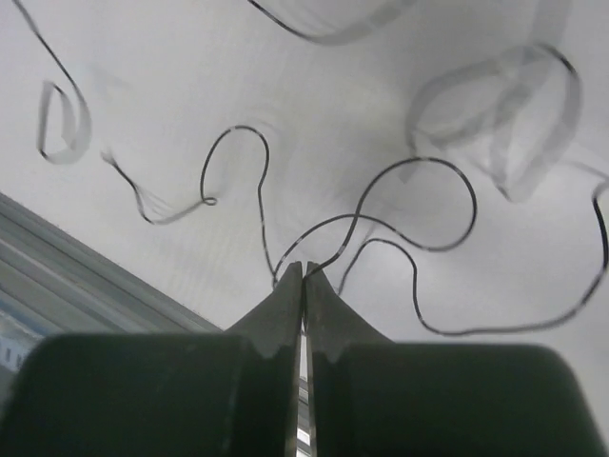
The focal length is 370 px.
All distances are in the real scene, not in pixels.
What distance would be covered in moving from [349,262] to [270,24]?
0.419ft

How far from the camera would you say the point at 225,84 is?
19.5cm

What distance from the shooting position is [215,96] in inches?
7.80

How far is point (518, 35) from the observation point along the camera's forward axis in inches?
6.26

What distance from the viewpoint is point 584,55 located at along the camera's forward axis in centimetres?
15.5

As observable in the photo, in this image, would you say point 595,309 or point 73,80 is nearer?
point 595,309

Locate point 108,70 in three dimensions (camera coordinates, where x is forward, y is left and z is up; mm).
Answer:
(207, 113, 88)

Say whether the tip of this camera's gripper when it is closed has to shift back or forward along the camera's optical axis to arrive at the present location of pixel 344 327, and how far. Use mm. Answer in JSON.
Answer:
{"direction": "back", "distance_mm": 64}

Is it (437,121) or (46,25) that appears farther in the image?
(46,25)

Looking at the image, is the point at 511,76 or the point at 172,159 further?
the point at 172,159

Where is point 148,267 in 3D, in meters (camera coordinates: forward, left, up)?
(0.244, 0.106, -0.025)

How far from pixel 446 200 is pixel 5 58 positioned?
265 millimetres

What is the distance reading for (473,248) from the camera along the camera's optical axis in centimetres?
19.0

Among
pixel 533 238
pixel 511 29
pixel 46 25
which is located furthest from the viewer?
pixel 46 25

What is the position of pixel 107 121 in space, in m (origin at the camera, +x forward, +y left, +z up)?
(0.217, 0.119, 0.063)

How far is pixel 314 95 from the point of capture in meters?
0.186

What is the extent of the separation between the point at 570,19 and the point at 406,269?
13.0 centimetres

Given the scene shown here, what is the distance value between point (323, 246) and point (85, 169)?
15.7 cm

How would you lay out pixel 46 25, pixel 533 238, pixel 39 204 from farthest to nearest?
pixel 39 204 → pixel 46 25 → pixel 533 238

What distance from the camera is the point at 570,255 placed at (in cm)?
17.9

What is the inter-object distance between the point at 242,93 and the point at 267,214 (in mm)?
66

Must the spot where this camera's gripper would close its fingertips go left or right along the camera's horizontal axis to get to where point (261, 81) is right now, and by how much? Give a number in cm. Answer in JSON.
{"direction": "left", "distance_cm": 2.4}

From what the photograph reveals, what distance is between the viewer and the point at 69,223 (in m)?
0.248

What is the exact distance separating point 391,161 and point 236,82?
0.089 meters

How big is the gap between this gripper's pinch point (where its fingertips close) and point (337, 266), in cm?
6.4

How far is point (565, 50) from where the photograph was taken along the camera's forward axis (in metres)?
0.156

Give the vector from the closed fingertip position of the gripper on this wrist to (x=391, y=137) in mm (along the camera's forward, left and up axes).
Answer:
(34, -41, 62)
